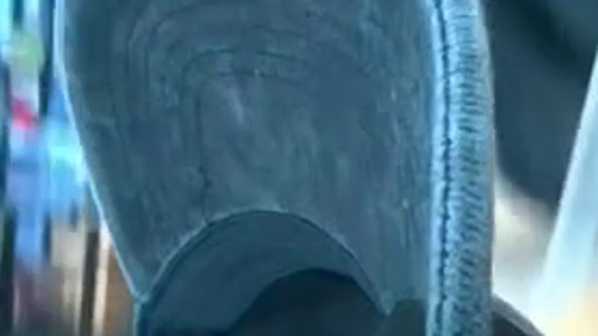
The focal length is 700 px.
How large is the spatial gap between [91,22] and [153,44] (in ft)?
0.045

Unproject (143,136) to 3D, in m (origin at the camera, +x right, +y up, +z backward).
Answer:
(-0.039, 0.008, -0.185)

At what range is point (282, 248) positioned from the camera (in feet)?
0.640

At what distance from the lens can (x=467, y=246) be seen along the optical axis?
73 millimetres

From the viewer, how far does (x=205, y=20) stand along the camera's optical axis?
156 mm

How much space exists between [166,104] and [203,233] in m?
0.041

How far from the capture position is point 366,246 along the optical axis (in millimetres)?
160

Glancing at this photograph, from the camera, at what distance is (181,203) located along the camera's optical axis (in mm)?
196

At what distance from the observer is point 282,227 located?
191 mm

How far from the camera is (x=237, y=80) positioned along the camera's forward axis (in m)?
0.164

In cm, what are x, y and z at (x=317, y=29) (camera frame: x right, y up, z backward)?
(0.4, 2.6, -13.6)

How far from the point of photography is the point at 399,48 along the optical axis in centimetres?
11.3

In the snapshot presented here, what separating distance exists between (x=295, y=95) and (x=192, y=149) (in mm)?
41

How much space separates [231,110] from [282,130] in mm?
15

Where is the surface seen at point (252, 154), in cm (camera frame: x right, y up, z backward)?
(-1.1, 0.3, -17.8)

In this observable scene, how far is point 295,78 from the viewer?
152 millimetres
